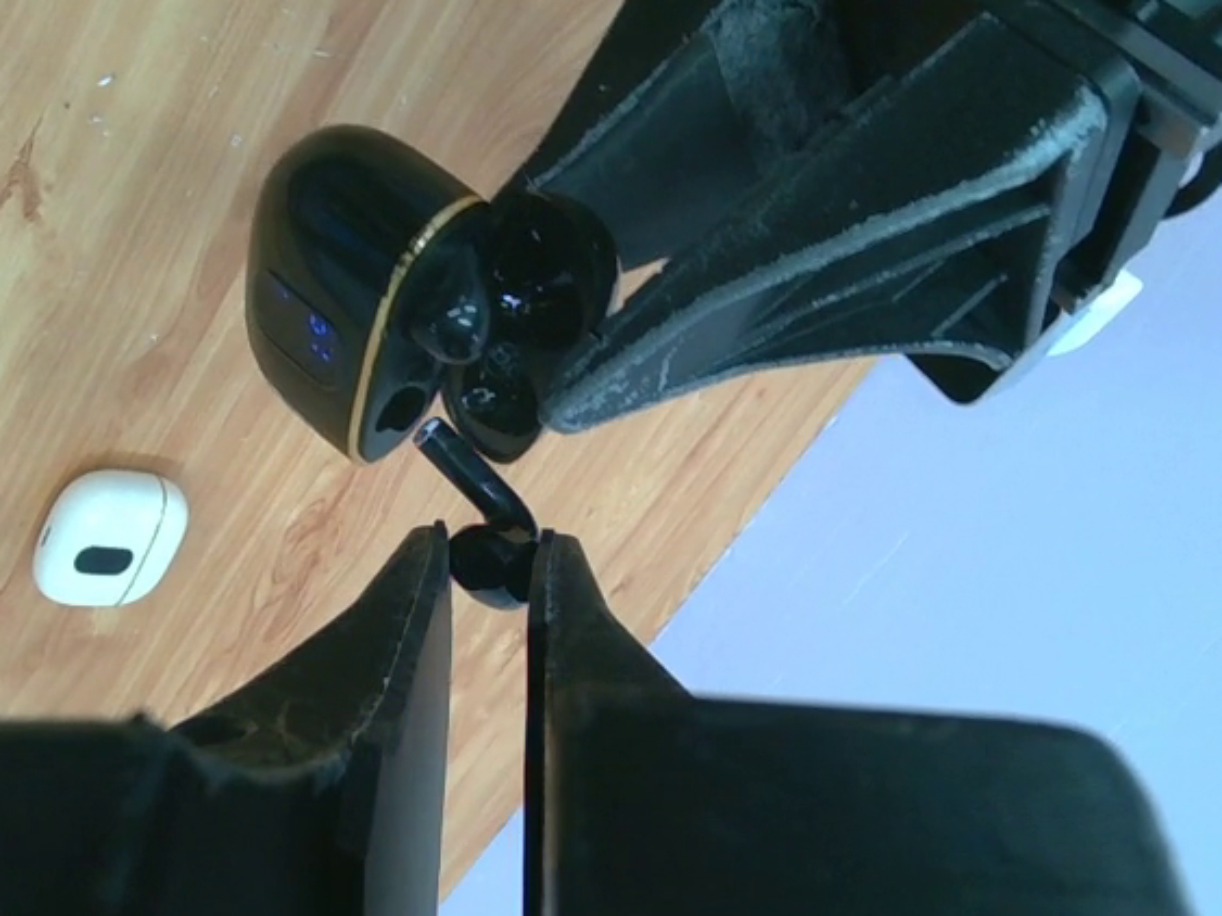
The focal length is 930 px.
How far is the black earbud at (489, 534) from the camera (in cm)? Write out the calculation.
Actual size ≈ 2.8 cm
Edge pixels: (464, 440), (510, 609)
Size in pixels = √((510 − 464)² + (609 − 440)²) = 175 px
Distance from the camera = focal length × actual size / size in pixels = 930 × 2.8 / 175 = 14.9 cm
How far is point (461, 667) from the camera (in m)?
0.541
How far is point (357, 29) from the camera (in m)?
0.279
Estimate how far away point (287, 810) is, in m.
0.047
